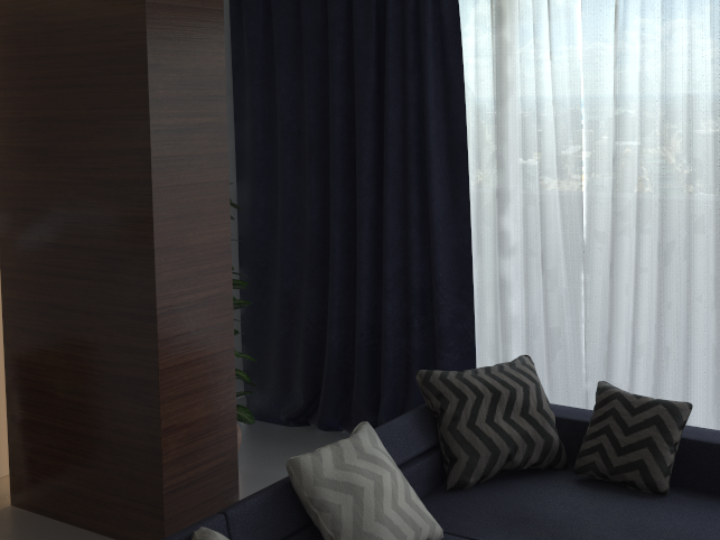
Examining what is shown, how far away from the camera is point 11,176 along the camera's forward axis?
4.60 meters

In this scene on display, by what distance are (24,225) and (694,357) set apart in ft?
10.3

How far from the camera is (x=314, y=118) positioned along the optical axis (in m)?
5.57

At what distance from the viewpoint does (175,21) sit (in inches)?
161

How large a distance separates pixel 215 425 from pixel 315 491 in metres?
1.27

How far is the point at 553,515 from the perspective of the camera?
3.73m

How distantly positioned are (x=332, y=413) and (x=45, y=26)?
270cm

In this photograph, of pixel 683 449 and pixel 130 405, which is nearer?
pixel 683 449

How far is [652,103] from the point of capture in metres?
4.55

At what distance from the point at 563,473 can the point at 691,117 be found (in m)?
1.68

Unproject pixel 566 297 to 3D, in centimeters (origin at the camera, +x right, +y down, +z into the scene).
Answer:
(103, 14, 494)

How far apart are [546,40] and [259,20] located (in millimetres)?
1796

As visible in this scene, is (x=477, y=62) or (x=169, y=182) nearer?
(x=169, y=182)

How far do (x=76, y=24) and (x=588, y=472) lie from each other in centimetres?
284

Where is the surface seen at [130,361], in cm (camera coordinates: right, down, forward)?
(-97, 38, 429)

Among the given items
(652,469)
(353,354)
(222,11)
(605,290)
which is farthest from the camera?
(353,354)

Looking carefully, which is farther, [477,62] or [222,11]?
[477,62]

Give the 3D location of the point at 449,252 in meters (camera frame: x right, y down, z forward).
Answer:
(0.47, -0.09, 5.21)

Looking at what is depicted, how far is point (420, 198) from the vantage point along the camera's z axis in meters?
5.29

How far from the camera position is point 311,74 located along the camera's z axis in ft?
18.1

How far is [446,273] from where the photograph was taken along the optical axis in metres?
5.23

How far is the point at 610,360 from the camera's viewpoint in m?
4.80

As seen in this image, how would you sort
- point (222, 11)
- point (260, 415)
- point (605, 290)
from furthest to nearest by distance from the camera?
point (260, 415) → point (605, 290) → point (222, 11)
